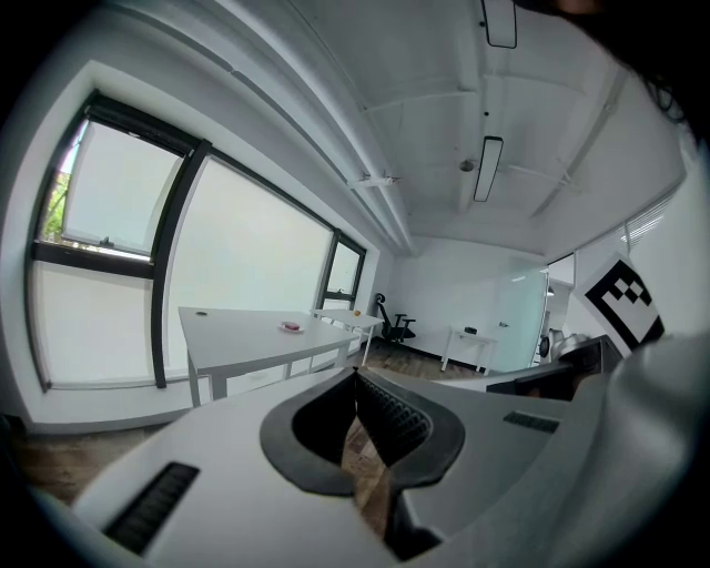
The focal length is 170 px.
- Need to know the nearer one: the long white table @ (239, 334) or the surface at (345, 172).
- The long white table @ (239, 334)
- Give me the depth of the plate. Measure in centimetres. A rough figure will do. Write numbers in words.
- Eighty-eight centimetres
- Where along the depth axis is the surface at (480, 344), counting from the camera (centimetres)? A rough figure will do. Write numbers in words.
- Two hundred forty-seven centimetres
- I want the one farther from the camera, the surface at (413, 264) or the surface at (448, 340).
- The surface at (413, 264)
